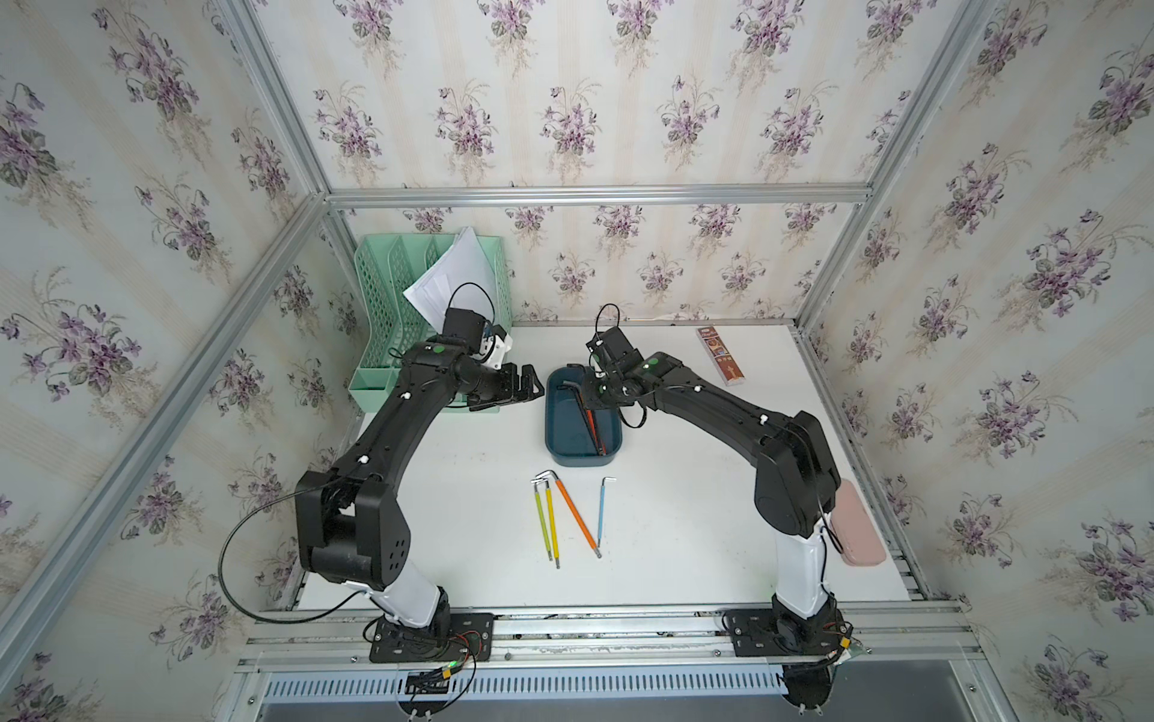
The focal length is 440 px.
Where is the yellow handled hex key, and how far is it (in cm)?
(551, 512), 88.7 cm
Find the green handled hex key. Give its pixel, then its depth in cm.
(534, 484), 92.6 cm
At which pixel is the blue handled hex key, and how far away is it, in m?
(602, 488), 0.922 m
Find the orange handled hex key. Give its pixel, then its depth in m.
(561, 487), 0.921 m
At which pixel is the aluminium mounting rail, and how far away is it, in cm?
(572, 641), 75.9 cm
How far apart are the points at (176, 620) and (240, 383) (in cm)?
35.5
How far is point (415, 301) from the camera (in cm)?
92.0
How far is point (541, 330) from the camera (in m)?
1.251
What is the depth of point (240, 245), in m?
0.742
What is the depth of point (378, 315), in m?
1.120
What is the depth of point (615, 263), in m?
1.140
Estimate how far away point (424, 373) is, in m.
0.570
